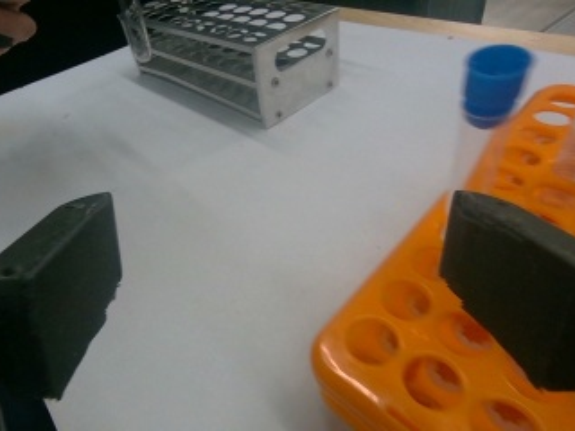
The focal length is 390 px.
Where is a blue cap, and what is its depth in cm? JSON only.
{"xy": [500, 61], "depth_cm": 10.9}
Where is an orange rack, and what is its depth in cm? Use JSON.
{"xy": [415, 372], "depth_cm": 13.1}
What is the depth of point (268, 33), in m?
0.321
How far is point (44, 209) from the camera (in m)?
0.318
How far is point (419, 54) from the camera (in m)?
0.416
